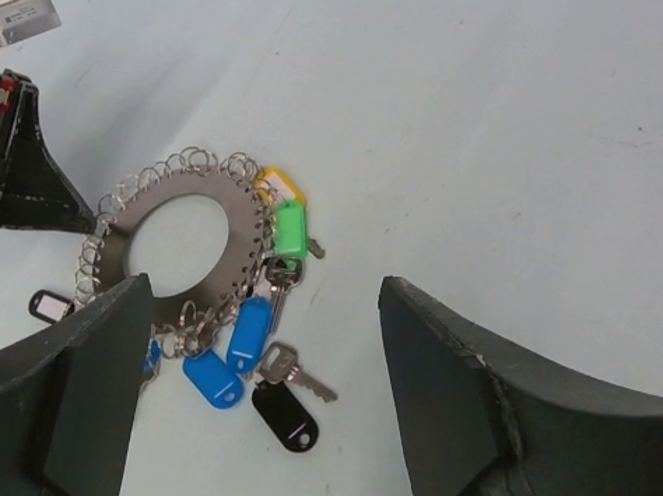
(1) Can you confirm whether the black tag located at (288, 419) is narrower than 4 cm? Answer yes or no.
Solution: yes
(2) Should the blue tag located at (209, 370) be moved right or left so that it lands in the horizontal middle of the photo?
Solution: right
(3) i want the small silver key located at (283, 271) where the blue tag located at (209, 370) is. how far left/right, up/down and forward/back in camera terms? (Unit: centimeters) Use signs: + is left and up and forward.
Solution: (+4.6, -5.9, -1.9)
(4) Would the robot find the blue tag located at (209, 370) too wide for its fingers, which open to 0.9 cm? Answer yes or no.
Solution: yes
